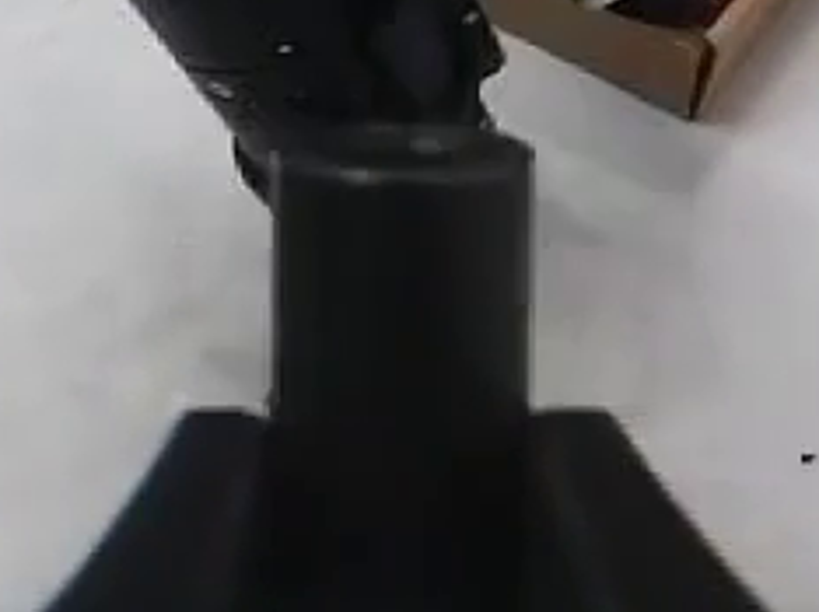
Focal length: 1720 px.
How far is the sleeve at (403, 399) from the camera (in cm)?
11.4
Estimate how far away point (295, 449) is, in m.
0.12
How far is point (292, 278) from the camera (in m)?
0.12
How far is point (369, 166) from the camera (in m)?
0.11
